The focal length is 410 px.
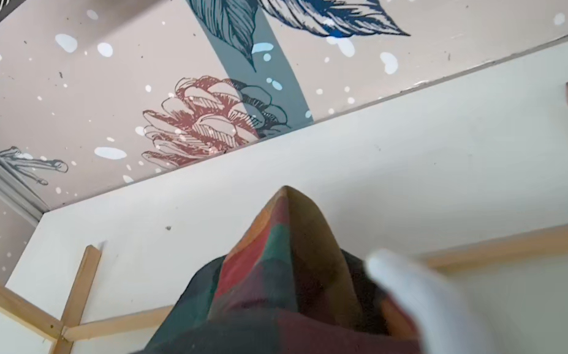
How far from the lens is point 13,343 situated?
0.562 m

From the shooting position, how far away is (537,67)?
1.571ft

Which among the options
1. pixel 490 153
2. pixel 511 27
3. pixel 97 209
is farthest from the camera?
pixel 97 209

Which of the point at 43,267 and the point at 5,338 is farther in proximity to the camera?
the point at 43,267

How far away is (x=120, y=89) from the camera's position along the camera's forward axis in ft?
2.023

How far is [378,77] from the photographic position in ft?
1.874

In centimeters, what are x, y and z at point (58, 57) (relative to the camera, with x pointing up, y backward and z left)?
(17.5, -58.4, 34.9)

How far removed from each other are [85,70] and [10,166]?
1.057 feet

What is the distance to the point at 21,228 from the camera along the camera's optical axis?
2.596 ft

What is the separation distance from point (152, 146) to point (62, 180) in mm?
240

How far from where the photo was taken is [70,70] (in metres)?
0.599

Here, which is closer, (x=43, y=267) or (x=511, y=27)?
(x=511, y=27)

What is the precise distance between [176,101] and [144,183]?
152mm

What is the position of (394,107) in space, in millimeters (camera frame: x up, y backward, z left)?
(76, -529, -122)

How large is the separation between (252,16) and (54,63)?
32.2 cm

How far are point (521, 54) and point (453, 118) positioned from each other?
0.116 metres

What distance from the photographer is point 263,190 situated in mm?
535

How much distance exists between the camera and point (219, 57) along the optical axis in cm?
57.4

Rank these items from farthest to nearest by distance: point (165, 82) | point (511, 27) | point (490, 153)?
1. point (165, 82)
2. point (511, 27)
3. point (490, 153)

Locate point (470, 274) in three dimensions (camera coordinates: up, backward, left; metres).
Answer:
(-0.072, -0.365, -0.141)

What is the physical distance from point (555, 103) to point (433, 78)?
14.0cm

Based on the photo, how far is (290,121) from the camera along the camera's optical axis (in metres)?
0.627

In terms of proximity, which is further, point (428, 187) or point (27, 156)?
point (27, 156)
